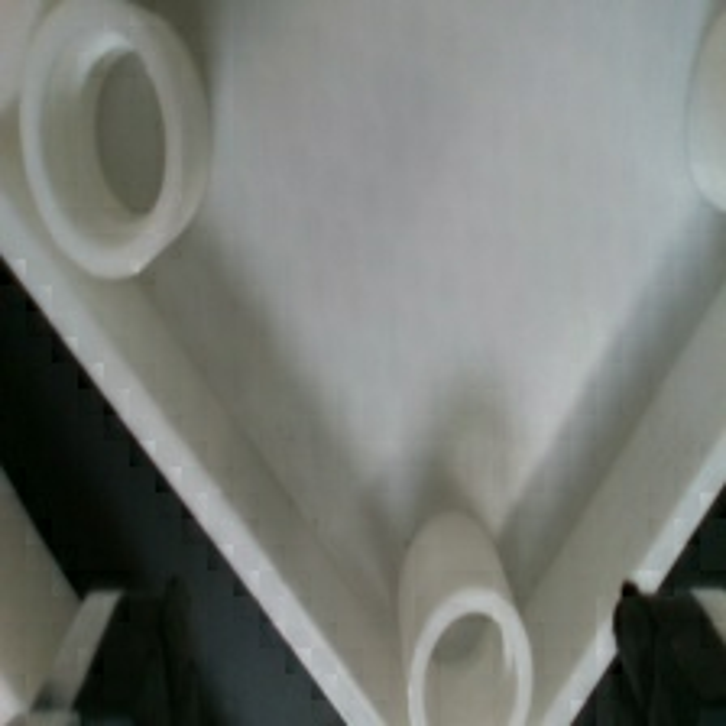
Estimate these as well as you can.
depth from camera for the spot at pixel column 328, row 160
13.6 centimeters.
Guess how far the plate @ column 390, row 293 is from the lens.
14.3 centimeters.
What's the depth to the spot at pixel column 345, row 377?
14.5 centimeters.
What's the camera depth reading for the spot at pixel column 238, row 290?
13.9 centimeters.
How far back from the lens is the spot at pixel column 478, row 649?
16.1 centimeters.
please estimate depth for the spot at pixel column 491, row 397
15.0 centimeters.
Where along the depth axis is the spot at pixel column 17, row 562, counting from the camera?
14.1 centimeters.
Estimate depth: the spot at pixel column 306, row 630.
12.6 centimeters.
